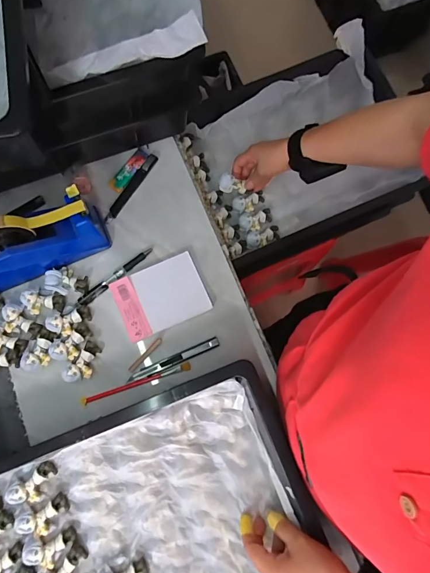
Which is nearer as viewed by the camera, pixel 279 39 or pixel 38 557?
pixel 38 557

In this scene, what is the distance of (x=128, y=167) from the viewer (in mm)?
560

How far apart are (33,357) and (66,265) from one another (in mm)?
141

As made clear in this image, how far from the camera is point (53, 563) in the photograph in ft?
1.374

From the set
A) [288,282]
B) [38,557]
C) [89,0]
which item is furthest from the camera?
[288,282]

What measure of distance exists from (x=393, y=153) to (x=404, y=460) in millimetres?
322

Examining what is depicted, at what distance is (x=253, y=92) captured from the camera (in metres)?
0.656

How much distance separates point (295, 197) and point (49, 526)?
2.120ft

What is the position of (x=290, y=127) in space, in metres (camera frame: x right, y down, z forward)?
(0.147, -0.318, 0.722)

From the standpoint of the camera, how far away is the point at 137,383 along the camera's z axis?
0.502 meters

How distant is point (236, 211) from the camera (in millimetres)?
670

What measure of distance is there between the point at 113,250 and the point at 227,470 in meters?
0.352

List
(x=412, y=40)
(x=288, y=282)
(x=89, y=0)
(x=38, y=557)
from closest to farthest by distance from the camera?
(x=38, y=557)
(x=89, y=0)
(x=288, y=282)
(x=412, y=40)

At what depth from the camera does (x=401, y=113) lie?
37.3cm

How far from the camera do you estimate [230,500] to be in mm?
461

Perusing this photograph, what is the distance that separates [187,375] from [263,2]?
4.540 feet

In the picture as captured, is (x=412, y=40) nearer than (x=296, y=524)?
No

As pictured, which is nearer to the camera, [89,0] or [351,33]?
[89,0]

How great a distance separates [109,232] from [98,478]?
349 mm

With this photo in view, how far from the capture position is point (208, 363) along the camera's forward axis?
524mm

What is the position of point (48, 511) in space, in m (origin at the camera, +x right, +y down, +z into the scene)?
(-0.207, 0.278, 0.423)

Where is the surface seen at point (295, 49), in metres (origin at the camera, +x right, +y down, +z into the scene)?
(0.292, -0.887, 1.348)

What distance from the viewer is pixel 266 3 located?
1.273 meters
